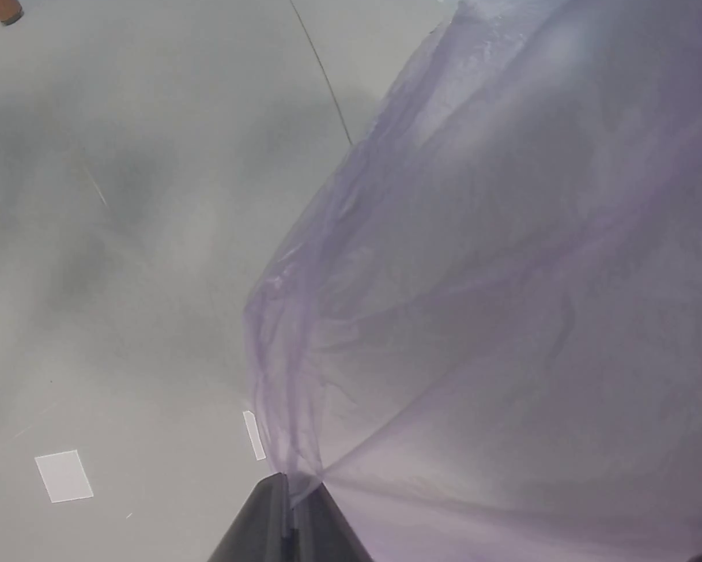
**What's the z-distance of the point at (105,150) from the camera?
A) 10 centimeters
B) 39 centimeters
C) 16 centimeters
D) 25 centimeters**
C) 16 centimeters

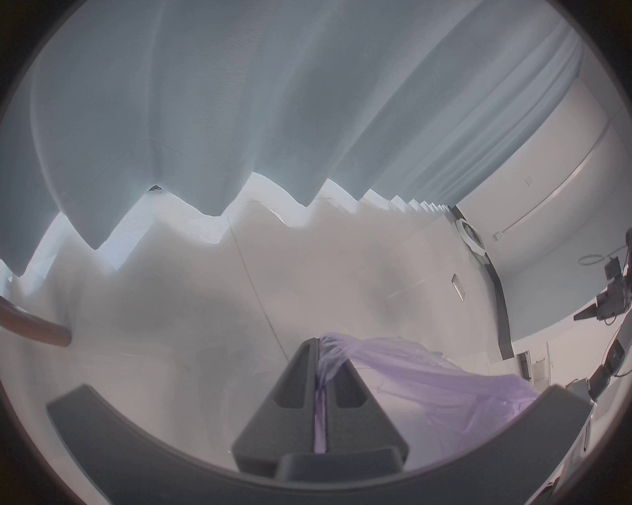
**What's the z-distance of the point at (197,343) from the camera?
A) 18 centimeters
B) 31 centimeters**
A) 18 centimeters

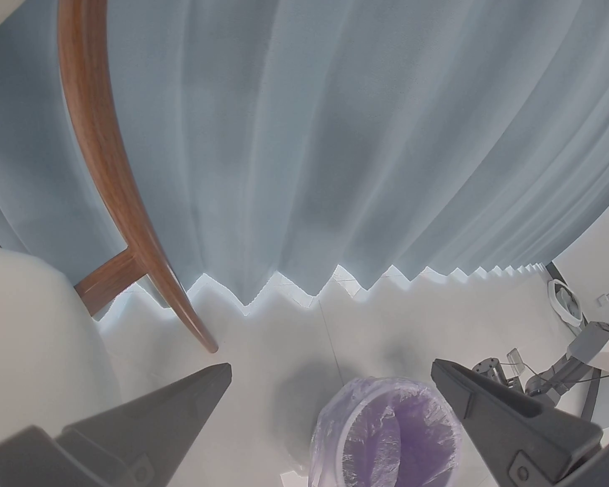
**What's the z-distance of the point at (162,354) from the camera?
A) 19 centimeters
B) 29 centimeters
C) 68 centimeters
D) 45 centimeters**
D) 45 centimeters

